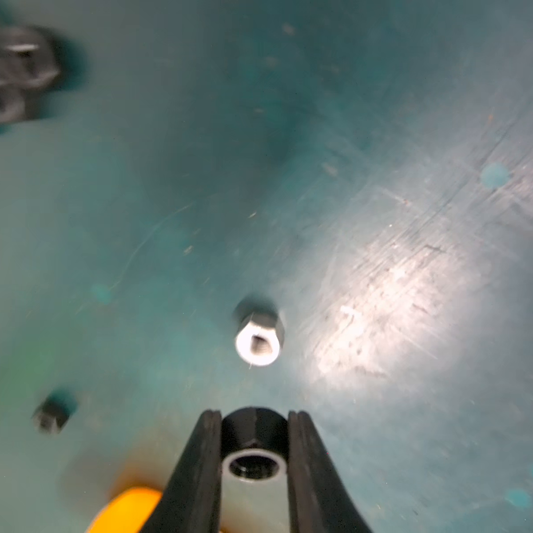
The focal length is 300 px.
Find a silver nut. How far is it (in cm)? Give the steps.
Location: (260, 330)
Endpoints: (237, 333), (282, 345)
Size in the image = sqrt((282 - 237)^2 + (345 - 333)^2) = 47 px
True size ≈ 2.4 cm
Depth = focal length * true size / size in the image = 300 * 2.4 / 47 = 15.3 cm
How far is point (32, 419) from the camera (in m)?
0.278
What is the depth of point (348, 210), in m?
0.130
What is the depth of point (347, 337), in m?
0.158
